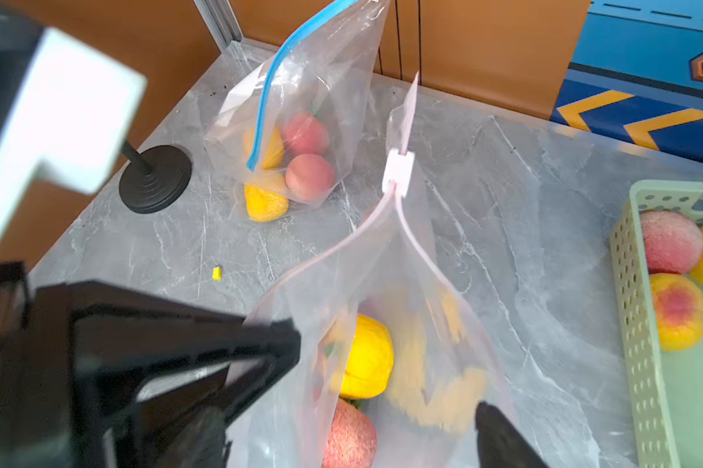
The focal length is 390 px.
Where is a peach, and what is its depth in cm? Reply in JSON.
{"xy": [671, 233], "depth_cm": 37.1}
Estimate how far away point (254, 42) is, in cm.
75.8
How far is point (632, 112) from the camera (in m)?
0.495
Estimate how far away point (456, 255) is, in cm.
47.1
